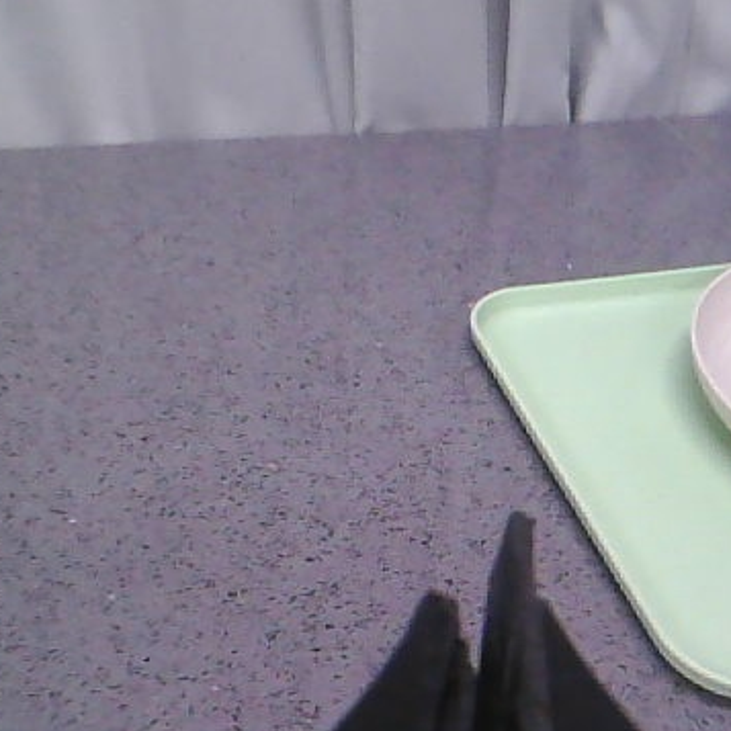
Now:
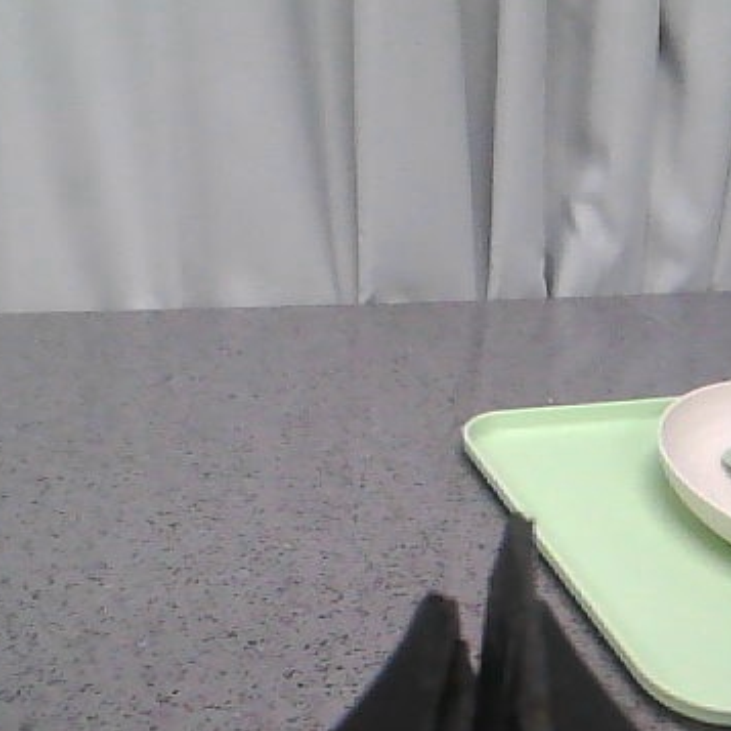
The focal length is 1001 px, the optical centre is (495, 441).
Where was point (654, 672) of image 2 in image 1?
[672, 634]
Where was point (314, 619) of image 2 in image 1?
[301, 563]
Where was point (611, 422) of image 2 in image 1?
[636, 295]
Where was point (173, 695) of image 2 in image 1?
[144, 663]
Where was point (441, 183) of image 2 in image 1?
out of view
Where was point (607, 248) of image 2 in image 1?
[641, 60]
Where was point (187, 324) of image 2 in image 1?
[161, 163]
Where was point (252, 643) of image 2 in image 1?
[233, 595]
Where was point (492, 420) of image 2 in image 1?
[503, 300]
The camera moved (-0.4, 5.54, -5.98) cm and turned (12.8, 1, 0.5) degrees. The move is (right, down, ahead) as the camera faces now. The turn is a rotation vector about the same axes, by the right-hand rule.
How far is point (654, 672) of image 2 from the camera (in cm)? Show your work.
In image 1: (672, 634)
Lens distortion: small
Corrected for the turn = (672, 634) rotated by (-12.8, -1, -0.5) degrees = (669, 878)
Shift in y = 878 − 672 = 206 px
Pixels from centre = 878 − 441 = 437 px
Depth = (focal length × move down − pixels from centre × move ahead) ÷ shift = (1001 × 5.54 − 437 × (-5.98)) ÷ 206 = (5545.54 − (-2613.26)) ÷ 206 = 8158.8 ÷ 206 = 39.6 cm
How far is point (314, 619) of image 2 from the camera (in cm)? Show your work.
In image 1: (301, 563)
Lens distortion: small
Corrected for the turn = (301, 563) rotated by (-12.8, -1, -0.5) degrees = (274, 803)
Shift in y = 803 − 619 = 184 px
Pixels from centre = 803 − 441 = 362 px
Depth = (focal length × move down − pixels from centre × move ahead) ÷ shift = (1001 × 5.54 − 362 × (-5.98)) ÷ 184 = (5545.54 − (-2164.76)) ÷ 184 = 7710.3 ÷ 184 = 41.9 cm
